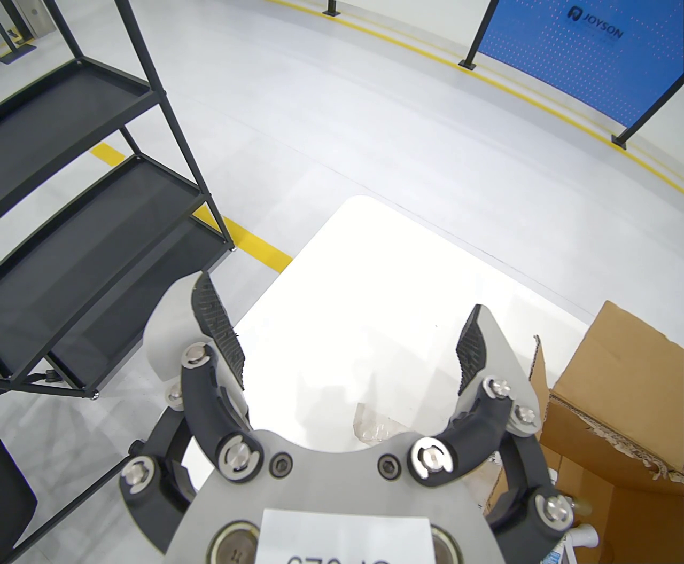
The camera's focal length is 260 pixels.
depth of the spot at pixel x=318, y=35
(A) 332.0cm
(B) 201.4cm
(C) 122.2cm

B

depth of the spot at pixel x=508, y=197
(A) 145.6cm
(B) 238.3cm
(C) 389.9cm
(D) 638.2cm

A

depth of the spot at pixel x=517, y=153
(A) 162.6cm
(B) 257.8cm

A

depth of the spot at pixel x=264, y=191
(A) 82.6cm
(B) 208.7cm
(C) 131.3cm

C

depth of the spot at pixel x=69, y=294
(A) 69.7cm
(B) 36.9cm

A

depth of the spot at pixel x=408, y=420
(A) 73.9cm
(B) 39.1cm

B

